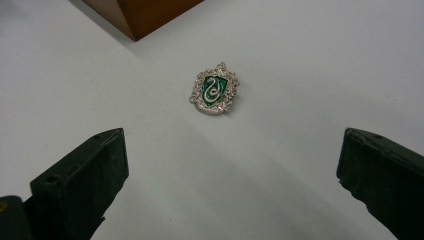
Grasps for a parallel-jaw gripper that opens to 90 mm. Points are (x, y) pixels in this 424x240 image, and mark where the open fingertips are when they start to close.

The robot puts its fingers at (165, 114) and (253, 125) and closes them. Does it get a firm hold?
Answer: No

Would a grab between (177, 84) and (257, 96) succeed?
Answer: Yes

